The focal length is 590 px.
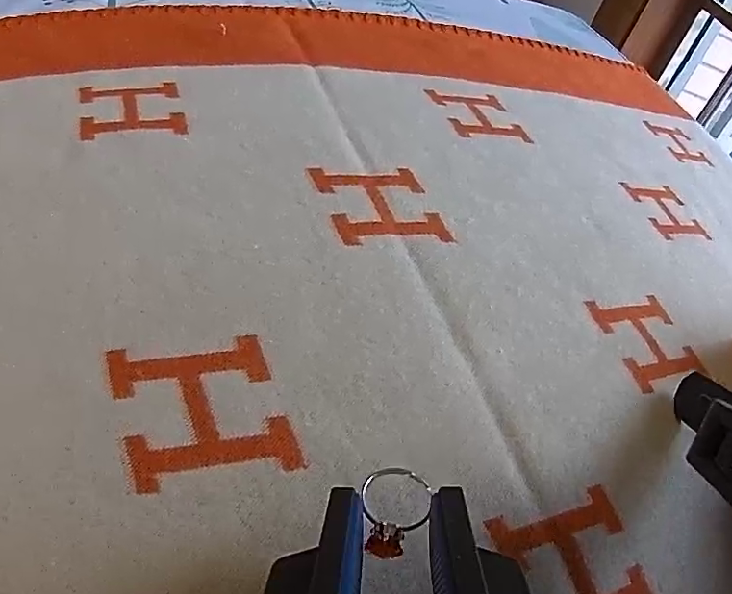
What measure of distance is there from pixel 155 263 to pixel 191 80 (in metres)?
0.12

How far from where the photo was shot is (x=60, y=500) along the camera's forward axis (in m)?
0.13

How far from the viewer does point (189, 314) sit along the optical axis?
0.567 ft

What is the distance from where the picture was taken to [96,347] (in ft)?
0.52

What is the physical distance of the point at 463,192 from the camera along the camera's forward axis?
9.79 inches

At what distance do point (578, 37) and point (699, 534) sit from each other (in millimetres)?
435

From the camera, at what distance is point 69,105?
0.23 metres

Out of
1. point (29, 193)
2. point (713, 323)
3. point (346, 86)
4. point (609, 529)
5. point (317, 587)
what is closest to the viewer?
point (317, 587)

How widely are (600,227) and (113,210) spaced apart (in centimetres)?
21.0

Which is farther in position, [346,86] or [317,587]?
[346,86]

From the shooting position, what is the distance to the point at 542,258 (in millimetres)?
234

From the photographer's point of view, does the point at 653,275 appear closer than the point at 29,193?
No

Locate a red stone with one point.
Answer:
(386, 545)

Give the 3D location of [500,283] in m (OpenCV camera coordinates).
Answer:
(0.050, -0.006, 0.217)

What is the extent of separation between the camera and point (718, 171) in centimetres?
36.3

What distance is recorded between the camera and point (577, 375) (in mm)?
197

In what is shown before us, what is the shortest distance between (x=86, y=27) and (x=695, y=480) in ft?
1.17

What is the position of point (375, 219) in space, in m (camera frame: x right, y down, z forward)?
(0.004, -0.029, 0.222)
